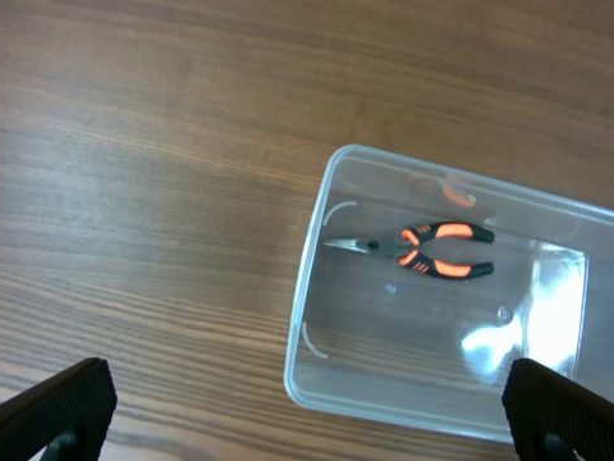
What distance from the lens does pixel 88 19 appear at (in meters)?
0.377

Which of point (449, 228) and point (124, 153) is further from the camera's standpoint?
point (449, 228)

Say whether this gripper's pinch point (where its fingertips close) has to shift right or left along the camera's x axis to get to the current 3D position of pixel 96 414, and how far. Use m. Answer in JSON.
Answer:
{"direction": "left", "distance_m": 0.046}

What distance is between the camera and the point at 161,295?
0.359m

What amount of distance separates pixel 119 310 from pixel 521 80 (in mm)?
454

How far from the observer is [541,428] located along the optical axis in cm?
8.1

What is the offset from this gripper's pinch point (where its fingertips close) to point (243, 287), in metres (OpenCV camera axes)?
(-0.056, 0.016, 0.274)

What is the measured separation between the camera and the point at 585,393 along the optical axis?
0.072 meters

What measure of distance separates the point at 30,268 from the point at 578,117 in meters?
0.553

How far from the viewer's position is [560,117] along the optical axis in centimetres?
43.5

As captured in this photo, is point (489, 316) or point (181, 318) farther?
point (489, 316)

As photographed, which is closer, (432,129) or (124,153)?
(124,153)

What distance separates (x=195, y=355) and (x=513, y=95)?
406mm

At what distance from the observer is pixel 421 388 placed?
38.2 cm

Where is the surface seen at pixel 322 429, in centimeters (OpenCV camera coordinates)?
(1.4, 17.6, 36.6)

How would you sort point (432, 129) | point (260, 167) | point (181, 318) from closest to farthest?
point (181, 318), point (260, 167), point (432, 129)

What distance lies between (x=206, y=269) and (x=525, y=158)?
33.6 cm

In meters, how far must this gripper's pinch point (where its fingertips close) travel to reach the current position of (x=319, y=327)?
0.285

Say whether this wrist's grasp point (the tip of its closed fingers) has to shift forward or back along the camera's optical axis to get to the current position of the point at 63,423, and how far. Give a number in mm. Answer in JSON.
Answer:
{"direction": "back", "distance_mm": 17}

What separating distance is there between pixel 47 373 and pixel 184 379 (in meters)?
0.110

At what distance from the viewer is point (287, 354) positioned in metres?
0.363

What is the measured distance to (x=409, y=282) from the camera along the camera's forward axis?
1.284 ft

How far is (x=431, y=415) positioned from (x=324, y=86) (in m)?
0.326

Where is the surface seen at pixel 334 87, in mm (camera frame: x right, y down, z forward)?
(27, -138, 403)

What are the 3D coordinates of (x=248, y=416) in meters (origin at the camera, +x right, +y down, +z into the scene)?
(-0.050, 0.161, 0.358)

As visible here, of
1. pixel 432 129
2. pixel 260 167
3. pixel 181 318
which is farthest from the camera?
pixel 432 129

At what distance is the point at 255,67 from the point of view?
15.52 inches
